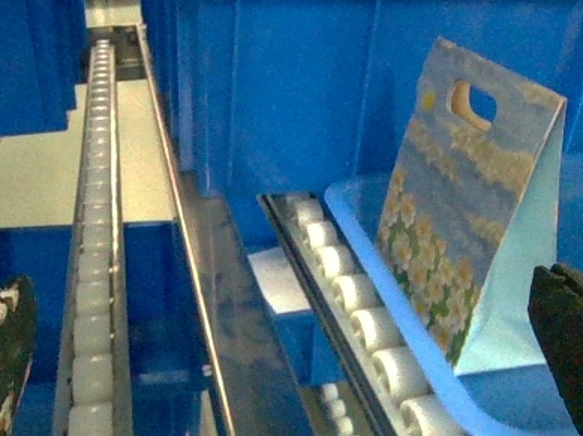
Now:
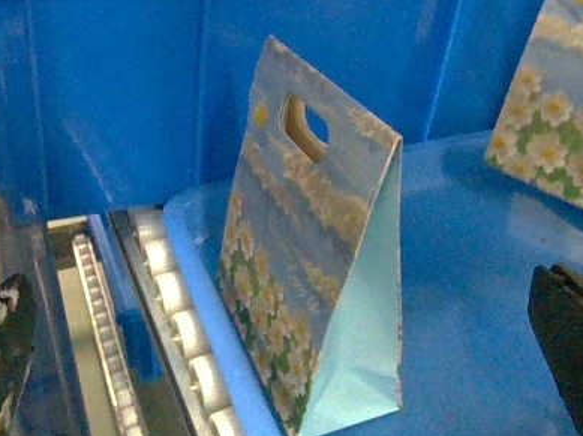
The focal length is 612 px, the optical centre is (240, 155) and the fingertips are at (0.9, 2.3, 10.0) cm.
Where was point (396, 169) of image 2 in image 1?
[559, 127]
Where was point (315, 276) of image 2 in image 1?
[479, 225]
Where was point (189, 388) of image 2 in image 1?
[352, 335]
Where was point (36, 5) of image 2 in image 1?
[242, 11]
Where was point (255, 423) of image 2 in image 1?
[424, 350]
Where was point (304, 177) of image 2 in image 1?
[471, 145]
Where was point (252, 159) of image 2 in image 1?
[417, 140]
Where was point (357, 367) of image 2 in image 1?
[509, 318]
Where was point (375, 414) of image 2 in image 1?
[524, 363]
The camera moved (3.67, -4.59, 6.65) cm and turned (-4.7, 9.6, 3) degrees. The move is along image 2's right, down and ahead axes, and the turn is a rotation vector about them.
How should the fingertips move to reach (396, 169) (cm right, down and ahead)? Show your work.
Same point in image 1: (559, 127)
Lens distortion: small
Without the rotation = (559, 127) rotated by (4.7, -9.6, -3) degrees = (437, 67)
Parallax in y = 67 - 169 = -102 px
Pixels from centre = 67 - 155 = -88 px
Depth = (focal length * move down - pixels from centre * move ahead) / parallax = (612 * (-4.59) - (-88) * 6.65) / (-102) = (-2809.08 - (-585.2)) / (-102) = -2223.88 / (-102) = 21.8 cm
Right of the camera = (x - centre x) * depth / focal length = (396 - 240) * 21.8 / 612 = 5.6 cm
Down from the camera = (y - centre y) * depth / focal length = (169 - 155) * 21.8 / 612 = 0.5 cm
Offset = (right, down, depth) - fingertips = (5.6, 0.5, 21.8) - (0.9, 2.3, 10.0) = (4.7, -1.8, 11.8) cm
If I closed now, would that point be between the fingertips? no
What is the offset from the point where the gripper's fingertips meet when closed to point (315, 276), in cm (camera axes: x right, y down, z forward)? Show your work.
Same point in image 1: (479, 225)
Lens distortion: small
Without the rotation = (479, 225) rotated by (4.7, -9.6, -3) degrees = (368, 163)
Parallax in y = 163 - 276 = -113 px
Pixels from centre = 163 - 155 = 8 px
Depth = (focal length * move down - pixels from centre * move ahead) / parallax = (612 * (-4.59) - 8 * 6.65) / (-113) = (-2809.08 - 53.2) / (-113) = -2862.28 / (-113) = 25.3 cm
Right of the camera = (x - centre x) * depth / focal length = (315 - 240) * 25.3 / 612 = 3.1 cm
Down from the camera = (y - centre y) * depth / focal length = (276 - 155) * 25.3 / 612 = 5.0 cm
Offset = (right, down, depth) - fingertips = (3.1, 5.0, 25.3) - (0.9, 2.3, 10.0) = (2.2, 2.7, 15.3) cm
If I closed now, would that point be between the fingertips? no
